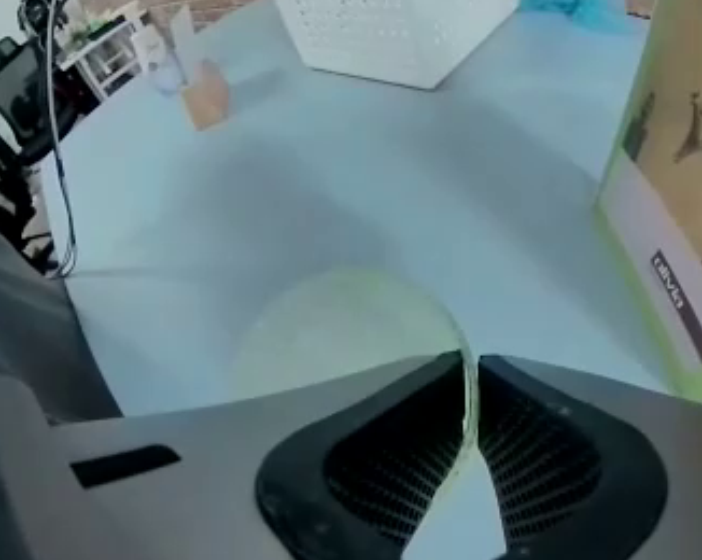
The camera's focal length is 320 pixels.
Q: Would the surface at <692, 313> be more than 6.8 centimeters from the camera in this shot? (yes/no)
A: yes
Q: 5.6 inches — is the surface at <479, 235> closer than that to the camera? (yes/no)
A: no
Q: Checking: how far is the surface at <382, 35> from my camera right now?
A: 27.4 centimeters
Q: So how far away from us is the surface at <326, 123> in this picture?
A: 33.2 centimeters
